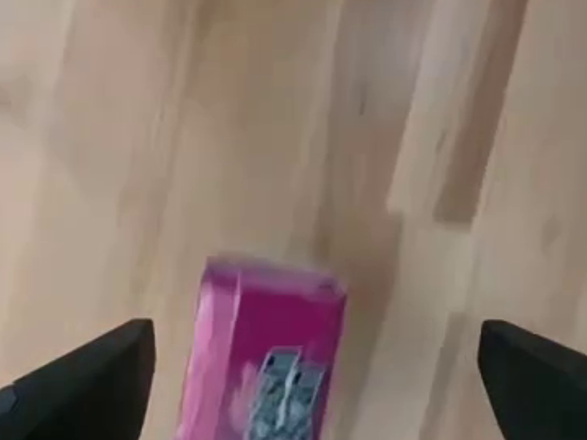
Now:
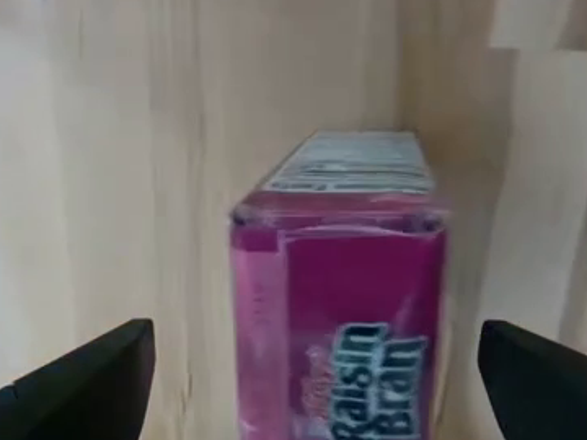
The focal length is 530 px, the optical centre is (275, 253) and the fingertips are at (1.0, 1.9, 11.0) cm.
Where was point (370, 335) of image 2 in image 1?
[288, 357]
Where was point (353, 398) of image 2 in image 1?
[269, 406]
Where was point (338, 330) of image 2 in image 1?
[267, 353]
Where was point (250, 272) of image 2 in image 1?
[212, 307]
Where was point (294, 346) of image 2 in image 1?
[232, 365]
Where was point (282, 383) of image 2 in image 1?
[218, 394]
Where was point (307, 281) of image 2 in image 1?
[250, 319]
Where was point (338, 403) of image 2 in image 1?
[257, 411]
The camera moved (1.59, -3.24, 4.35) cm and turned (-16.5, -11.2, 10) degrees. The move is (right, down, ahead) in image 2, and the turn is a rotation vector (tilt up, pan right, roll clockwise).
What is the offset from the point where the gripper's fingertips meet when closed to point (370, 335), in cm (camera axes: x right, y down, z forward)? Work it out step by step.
In image 1: (288, 357)
Lens distortion: small
With the camera's turn undone = (288, 357) rotated by (16.5, 11.2, -10) degrees = (398, 191)
Shift in y = 191 − 335 = -144 px
Pixels from centre = 191 − 253 = -62 px
Depth = (focal length × move down − pixels from centre × move ahead) / shift = (530 × (-3.24) − (-62) × 4.35) / (-144) = (-1717.2 − (-269.7)) / (-144) = -1447.5 / (-144) = 10.1 cm
Right of the camera = (x − centre x) × depth / focal length = (370 − 275) × 10.1 / 530 = 1.8 cm
Down from the camera = (y − centre y) × depth / focal length = (335 − 253) × 10.1 / 530 = 1.6 cm
From the fingertips = (right, down, depth) − fingertips = (1.8, 1.6, 10.1) − (1.0, 1.9, 11.0) = (0.8, -0.3, -0.9) cm
Would closing now pinch that exact spot? yes
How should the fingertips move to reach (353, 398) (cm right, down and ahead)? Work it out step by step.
In image 1: (269, 406)
Lens distortion: small
With the camera's turn undone = (269, 406) rotated by (16.5, 11.2, -10) degrees = (385, 241)
Shift in y = 241 − 398 = -157 px
Pixels from centre = 241 − 253 = -12 px
Depth = (focal length × move down − pixels from centre × move ahead) / shift = (530 × (-3.24) − (-12) × 4.35) / (-157) = (-1717.2 − (-52.2)) / (-157) = -1665 / (-157) = 10.6 cm
Right of the camera = (x − centre x) × depth / focal length = (353 − 275) × 10.6 / 530 = 1.6 cm
Down from the camera = (y − centre y) × depth / focal length = (398 − 253) × 10.6 / 530 = 2.9 cm
From the fingertips = (right, down, depth) − fingertips = (1.6, 2.9, 10.6) − (1.0, 1.9, 11.0) = (0.6, 1.0, -0.4) cm
Would closing now pinch that exact spot? yes
